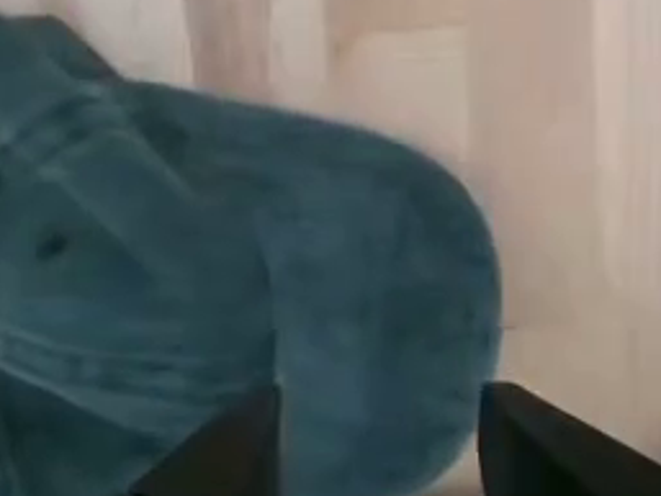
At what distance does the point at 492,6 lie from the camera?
0.971ft

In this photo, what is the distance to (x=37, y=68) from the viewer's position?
0.254 m

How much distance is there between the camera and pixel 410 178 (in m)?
0.288

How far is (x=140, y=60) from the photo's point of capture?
0.284 m

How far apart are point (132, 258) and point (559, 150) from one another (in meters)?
0.162

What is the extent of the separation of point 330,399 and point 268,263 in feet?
0.170

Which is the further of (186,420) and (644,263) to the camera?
(644,263)

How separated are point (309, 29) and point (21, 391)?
0.505 feet

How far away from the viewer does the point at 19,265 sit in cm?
24.7

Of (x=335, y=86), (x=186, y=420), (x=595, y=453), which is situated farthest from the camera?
(x=335, y=86)

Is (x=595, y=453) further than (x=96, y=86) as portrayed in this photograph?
No

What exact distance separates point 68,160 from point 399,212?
0.108 metres

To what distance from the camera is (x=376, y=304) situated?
272 millimetres

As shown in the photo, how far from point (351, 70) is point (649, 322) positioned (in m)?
0.153

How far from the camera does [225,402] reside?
0.257 meters

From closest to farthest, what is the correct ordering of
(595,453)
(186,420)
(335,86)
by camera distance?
(595,453)
(186,420)
(335,86)

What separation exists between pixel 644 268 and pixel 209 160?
0.173m

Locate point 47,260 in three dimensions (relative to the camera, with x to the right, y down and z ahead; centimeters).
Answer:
(-8.5, 0.4, 24.6)

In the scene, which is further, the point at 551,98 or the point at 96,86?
the point at 551,98

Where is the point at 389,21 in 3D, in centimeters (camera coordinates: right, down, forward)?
(2.0, -7.9, 29.2)

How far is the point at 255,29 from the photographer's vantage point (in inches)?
11.30

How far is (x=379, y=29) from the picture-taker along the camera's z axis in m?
0.293

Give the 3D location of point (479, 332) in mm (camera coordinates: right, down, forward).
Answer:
(50, 29, 283)
